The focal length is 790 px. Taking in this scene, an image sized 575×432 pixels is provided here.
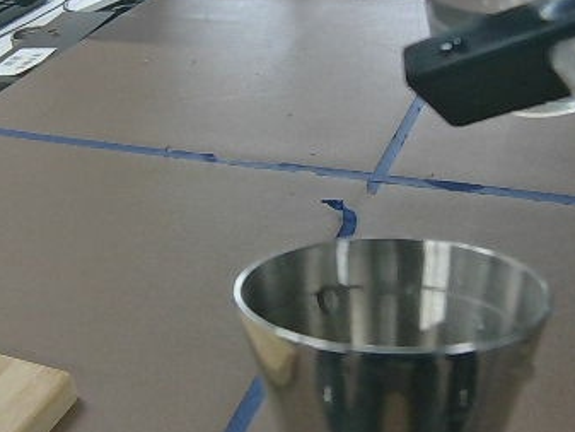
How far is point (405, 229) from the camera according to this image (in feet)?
1.679

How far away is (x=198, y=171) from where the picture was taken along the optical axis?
602mm

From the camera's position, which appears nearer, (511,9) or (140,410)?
(511,9)

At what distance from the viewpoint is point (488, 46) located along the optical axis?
0.132 metres

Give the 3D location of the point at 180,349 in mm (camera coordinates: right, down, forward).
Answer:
(-58, 72, 443)

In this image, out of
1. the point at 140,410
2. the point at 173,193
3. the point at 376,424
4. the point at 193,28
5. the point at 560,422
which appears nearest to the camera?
the point at 376,424

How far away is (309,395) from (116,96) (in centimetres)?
61.7

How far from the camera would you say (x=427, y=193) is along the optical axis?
0.543m

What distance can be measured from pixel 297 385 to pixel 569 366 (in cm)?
28.0

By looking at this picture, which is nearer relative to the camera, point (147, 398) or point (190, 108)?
point (147, 398)

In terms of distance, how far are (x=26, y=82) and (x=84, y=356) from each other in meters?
0.421

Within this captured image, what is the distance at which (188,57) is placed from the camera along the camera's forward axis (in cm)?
79.8

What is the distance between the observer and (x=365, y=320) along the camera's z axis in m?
0.215

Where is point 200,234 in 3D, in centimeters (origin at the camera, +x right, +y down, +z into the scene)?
(-5.7, 1.2, 53.2)

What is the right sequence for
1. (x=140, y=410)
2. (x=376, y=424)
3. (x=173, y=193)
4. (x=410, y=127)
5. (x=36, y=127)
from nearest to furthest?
(x=376, y=424) → (x=140, y=410) → (x=173, y=193) → (x=410, y=127) → (x=36, y=127)

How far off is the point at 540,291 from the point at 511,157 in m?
0.399

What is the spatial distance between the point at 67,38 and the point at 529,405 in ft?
2.546

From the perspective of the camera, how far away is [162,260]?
51.3cm

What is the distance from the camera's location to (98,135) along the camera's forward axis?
0.671 m

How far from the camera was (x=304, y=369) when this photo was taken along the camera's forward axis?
0.156m

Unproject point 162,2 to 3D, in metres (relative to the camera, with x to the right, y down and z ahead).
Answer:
(-0.152, -0.260, 0.957)

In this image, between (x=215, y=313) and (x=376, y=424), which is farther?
(x=215, y=313)

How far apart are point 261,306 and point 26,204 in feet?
1.442
